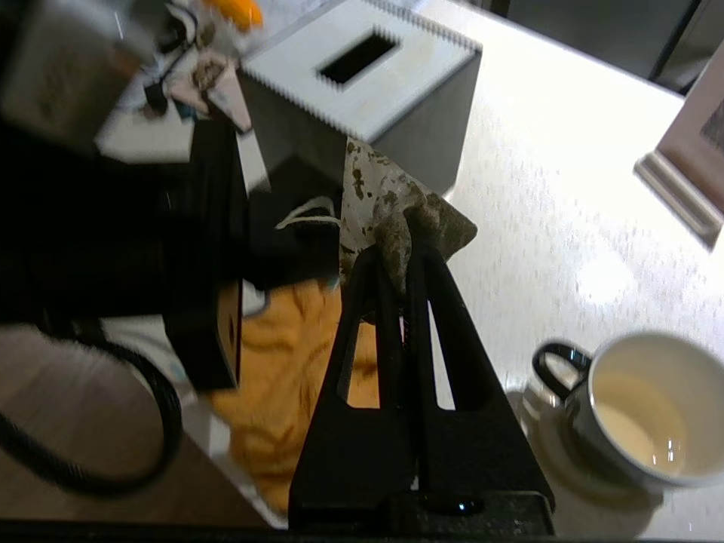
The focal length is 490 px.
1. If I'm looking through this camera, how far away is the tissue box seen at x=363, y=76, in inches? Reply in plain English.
The tissue box seen at x=363, y=76 appears at a camera distance of 14.0 inches.
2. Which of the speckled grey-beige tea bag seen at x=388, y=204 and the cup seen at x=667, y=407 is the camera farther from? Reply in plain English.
Comparing the speckled grey-beige tea bag seen at x=388, y=204 with the cup seen at x=667, y=407, the object at greater depth is the cup.
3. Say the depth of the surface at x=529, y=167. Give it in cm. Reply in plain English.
Relative to the camera, the surface at x=529, y=167 sits at a depth of 50.5 centimeters.
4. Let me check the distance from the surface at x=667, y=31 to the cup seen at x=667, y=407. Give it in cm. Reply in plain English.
In the real scene, the surface at x=667, y=31 and the cup seen at x=667, y=407 are separated by 145.3 centimeters, point to point.
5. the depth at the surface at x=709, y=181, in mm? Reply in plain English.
The distance between the lens and the surface at x=709, y=181 is 451 millimeters.
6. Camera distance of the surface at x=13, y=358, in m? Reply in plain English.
The surface at x=13, y=358 sits 1.351 meters from the camera.
